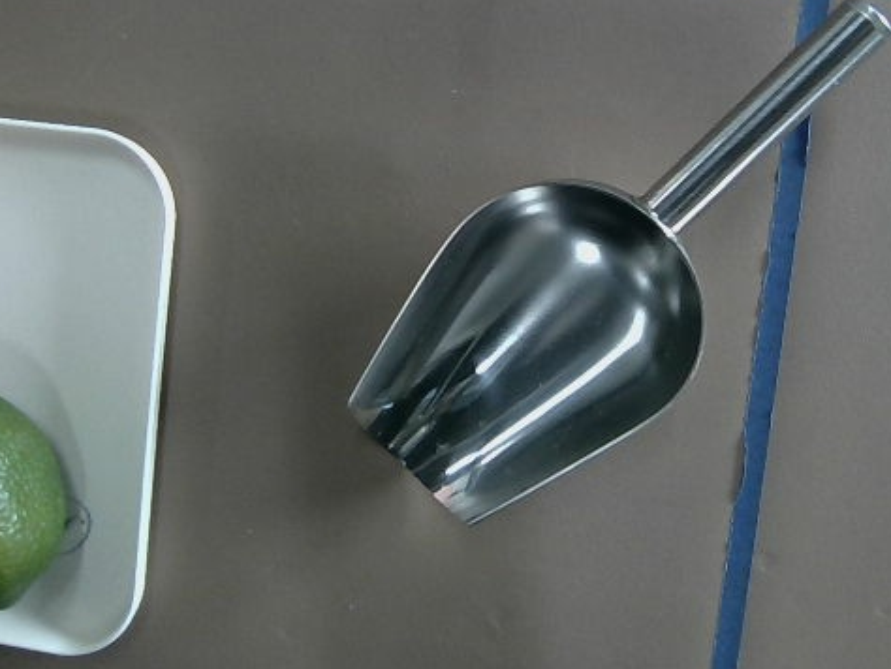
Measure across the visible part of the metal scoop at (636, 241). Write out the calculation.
Actual size ≈ 23.4 cm
Opposite edges: (410, 468), (871, 7)
Size in pixels = √((871 − 410)² + (468 − 7)²) = 652 px
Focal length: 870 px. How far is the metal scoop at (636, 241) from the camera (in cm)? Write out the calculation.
Distance from the camera = focal length × actual size ÷ size in pixels = 870 × 23.4 ÷ 652 = 31.2 cm
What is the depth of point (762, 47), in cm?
33.1
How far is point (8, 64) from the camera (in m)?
0.363
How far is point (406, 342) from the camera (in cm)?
32.5
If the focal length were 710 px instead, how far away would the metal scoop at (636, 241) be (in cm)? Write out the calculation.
Distance from the camera = focal length × actual size ÷ size in pixels = 710 × 23.4 ÷ 652 = 25.5 cm
